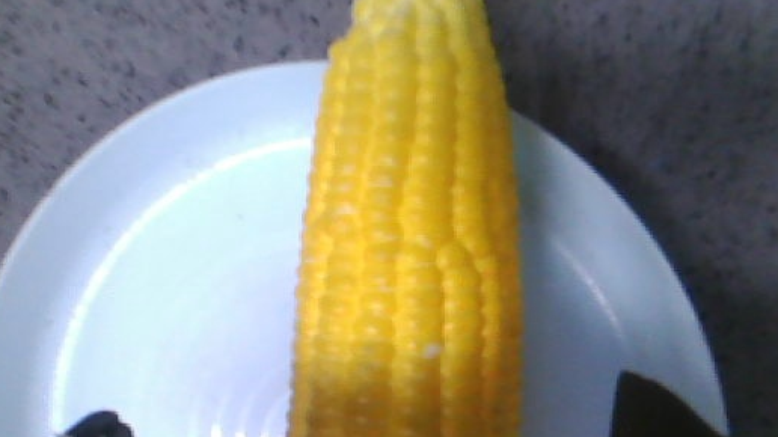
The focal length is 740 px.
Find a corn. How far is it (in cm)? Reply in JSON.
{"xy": [403, 428], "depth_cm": 12.5}
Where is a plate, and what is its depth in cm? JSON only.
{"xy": [142, 297], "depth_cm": 20.2}
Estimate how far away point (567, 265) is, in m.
0.173
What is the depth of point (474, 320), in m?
0.128
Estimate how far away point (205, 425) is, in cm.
19.6
